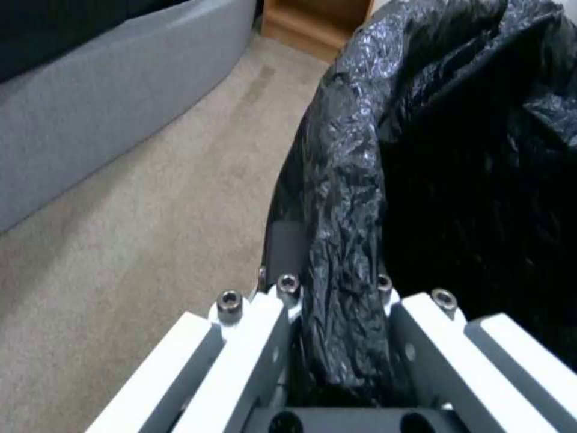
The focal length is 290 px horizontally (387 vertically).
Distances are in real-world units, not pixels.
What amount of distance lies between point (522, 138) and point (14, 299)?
0.591 metres

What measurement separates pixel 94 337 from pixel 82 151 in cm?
26.5

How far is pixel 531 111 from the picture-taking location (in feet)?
0.577

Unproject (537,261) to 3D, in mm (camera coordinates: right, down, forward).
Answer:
(169, 23, 201)

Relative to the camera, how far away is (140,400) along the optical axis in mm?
66

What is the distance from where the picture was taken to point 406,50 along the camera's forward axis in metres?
0.141

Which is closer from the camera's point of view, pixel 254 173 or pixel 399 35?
pixel 399 35

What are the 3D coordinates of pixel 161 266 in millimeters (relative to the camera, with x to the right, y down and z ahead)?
(-216, 62, 493)

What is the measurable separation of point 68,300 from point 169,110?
39.5 centimetres

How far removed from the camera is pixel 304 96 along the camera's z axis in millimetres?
965

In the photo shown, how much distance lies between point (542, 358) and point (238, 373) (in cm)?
7.5

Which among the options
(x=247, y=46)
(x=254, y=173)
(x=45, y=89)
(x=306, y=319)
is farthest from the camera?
(x=247, y=46)

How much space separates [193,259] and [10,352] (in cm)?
24.9

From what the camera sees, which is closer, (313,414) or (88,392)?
(313,414)

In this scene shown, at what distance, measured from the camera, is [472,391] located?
0.063 meters

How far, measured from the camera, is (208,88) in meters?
0.821

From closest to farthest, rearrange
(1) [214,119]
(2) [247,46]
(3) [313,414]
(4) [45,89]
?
(3) [313,414] → (4) [45,89] → (1) [214,119] → (2) [247,46]

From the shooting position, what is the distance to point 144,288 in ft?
1.516

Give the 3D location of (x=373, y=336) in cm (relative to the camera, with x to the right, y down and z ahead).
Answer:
(2.5, 2.7, 8.7)

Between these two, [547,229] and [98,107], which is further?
[98,107]

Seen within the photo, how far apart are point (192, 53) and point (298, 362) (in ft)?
2.420

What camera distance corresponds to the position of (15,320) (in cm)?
39.3

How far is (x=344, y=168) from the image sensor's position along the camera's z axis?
106 mm
